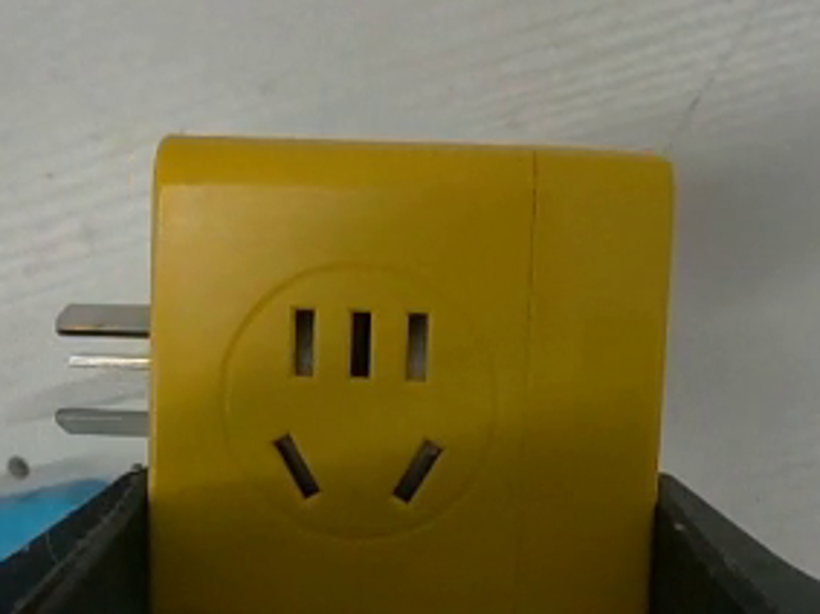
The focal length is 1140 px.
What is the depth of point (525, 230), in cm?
12.0
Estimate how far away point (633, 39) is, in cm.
22.9
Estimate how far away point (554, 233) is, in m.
0.120
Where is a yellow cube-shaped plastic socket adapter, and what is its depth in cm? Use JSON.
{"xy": [410, 334], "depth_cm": 12.3}
